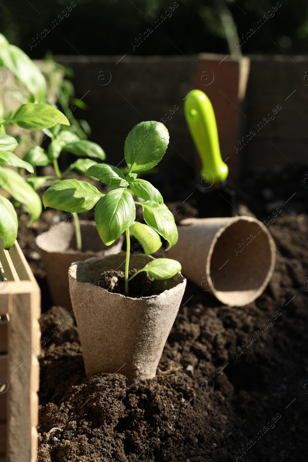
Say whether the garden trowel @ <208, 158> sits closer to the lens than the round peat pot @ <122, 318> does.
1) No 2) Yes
1
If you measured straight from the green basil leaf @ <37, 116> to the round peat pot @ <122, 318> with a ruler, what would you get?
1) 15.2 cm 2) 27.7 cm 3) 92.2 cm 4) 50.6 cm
1
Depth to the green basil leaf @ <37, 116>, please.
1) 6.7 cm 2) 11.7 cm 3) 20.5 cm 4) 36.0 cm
4
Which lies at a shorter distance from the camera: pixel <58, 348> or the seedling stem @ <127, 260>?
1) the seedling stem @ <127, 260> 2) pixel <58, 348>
1
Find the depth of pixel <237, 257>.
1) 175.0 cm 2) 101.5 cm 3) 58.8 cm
3
